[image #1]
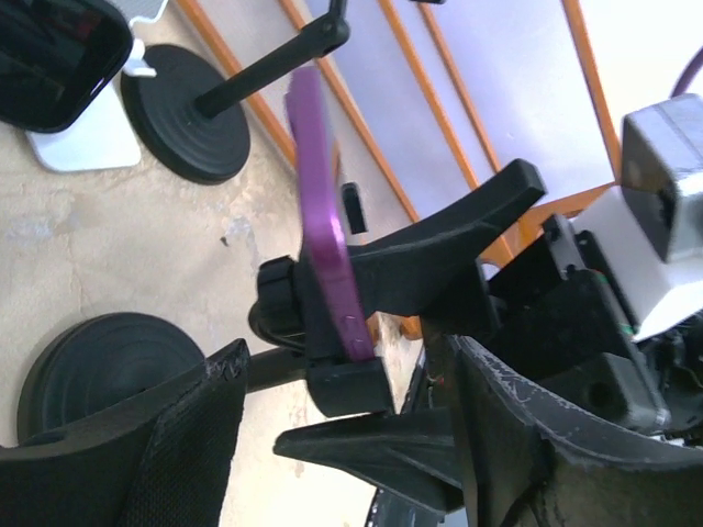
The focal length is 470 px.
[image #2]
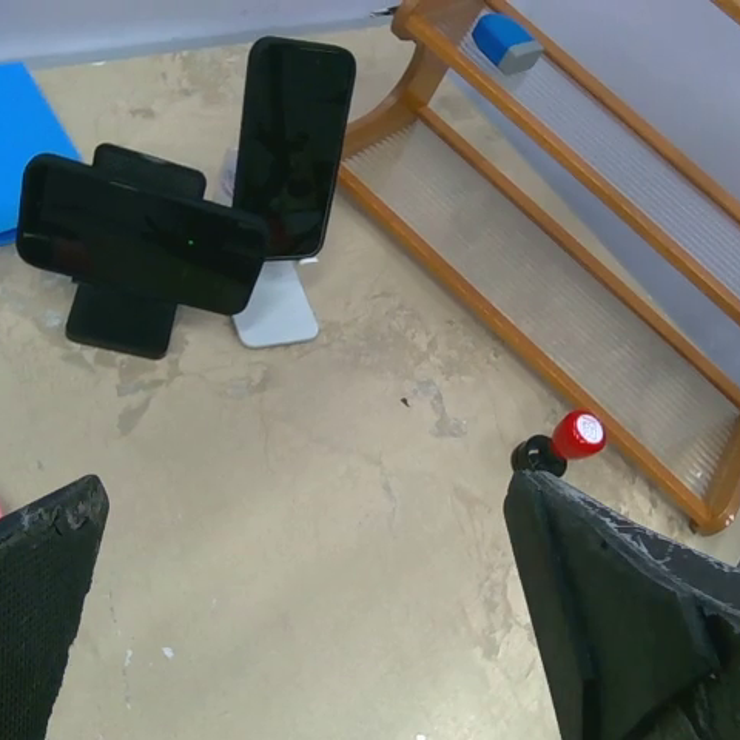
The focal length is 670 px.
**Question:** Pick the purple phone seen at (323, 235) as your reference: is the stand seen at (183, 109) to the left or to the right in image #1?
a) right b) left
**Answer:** b)

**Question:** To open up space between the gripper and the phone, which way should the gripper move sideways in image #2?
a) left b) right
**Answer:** b)

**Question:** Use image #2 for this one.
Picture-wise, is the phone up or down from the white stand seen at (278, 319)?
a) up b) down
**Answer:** a)

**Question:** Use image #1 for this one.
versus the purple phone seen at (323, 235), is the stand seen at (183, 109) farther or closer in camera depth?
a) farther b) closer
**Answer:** a)

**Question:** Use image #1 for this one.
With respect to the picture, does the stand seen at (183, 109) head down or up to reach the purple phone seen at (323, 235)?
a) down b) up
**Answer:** a)

